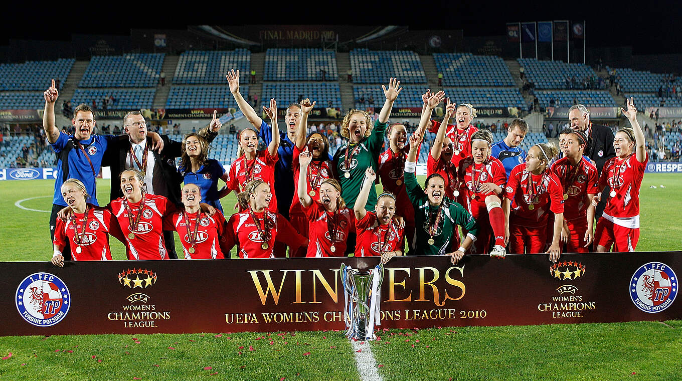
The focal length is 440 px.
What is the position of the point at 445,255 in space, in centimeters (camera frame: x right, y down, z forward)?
(87, 54, 370)

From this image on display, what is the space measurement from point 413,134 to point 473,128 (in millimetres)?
1143

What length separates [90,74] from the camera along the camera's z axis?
3353 centimetres

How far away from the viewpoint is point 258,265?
144 inches

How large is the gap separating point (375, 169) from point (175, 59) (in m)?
36.5

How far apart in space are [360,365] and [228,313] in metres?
1.24

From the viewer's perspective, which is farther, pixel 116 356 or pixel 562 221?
pixel 562 221

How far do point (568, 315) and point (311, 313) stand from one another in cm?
226

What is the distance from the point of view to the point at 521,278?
381cm

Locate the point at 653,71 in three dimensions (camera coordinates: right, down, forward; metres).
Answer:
(27.53, -10.50, 39.06)

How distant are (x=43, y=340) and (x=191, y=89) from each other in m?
31.3

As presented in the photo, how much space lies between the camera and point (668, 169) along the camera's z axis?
24.9 meters

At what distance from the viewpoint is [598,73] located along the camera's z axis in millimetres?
37875

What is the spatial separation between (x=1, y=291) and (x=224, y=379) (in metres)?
2.09

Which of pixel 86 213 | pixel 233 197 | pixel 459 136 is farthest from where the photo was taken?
pixel 233 197

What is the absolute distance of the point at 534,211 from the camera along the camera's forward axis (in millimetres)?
4527

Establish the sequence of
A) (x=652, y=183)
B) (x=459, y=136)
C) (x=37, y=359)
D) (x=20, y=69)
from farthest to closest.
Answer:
(x=20, y=69) → (x=652, y=183) → (x=459, y=136) → (x=37, y=359)

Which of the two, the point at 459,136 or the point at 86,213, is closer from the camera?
the point at 86,213

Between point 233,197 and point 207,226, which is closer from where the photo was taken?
point 207,226

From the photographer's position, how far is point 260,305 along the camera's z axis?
3748mm

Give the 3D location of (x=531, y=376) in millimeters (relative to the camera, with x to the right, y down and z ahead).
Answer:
(1307, 1276, 3033)

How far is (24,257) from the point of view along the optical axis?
6680 mm

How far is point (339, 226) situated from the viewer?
408cm
